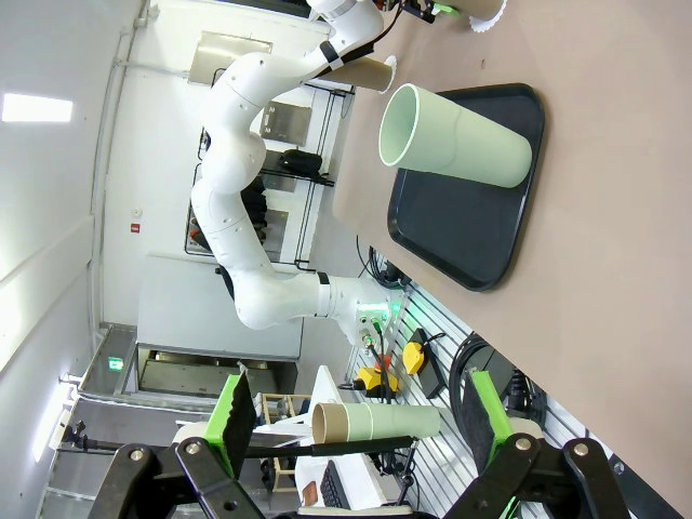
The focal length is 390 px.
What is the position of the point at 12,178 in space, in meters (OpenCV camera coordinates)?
(-2.365, -0.635, 1.994)

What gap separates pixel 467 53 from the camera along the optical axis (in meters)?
0.535

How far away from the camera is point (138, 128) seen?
12.473 ft

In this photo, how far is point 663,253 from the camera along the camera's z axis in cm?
24.6

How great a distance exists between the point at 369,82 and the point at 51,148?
3.087 metres

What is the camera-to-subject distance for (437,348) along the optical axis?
78.9 centimetres

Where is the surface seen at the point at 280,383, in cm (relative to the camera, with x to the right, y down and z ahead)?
(-89.7, 153.8, 509.2)

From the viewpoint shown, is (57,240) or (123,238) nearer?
(57,240)

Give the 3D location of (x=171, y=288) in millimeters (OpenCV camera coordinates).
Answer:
(-2048, 224, 4270)

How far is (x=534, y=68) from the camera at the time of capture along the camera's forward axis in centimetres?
39.9

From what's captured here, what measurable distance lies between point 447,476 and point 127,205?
14.657 ft

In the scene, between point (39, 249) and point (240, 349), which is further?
point (240, 349)

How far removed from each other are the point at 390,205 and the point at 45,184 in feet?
10.551

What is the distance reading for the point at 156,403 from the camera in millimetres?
3587

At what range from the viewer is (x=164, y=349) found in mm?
4533

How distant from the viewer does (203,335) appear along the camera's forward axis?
4536mm

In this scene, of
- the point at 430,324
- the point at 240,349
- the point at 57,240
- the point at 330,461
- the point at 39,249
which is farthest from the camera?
the point at 240,349

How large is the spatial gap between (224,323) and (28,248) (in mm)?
2536

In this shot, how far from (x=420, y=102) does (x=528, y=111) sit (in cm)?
16.7

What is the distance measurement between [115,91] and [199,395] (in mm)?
3876

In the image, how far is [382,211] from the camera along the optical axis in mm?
786

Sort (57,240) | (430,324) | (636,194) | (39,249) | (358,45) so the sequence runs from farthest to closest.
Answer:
(57,240) > (39,249) > (430,324) > (358,45) > (636,194)
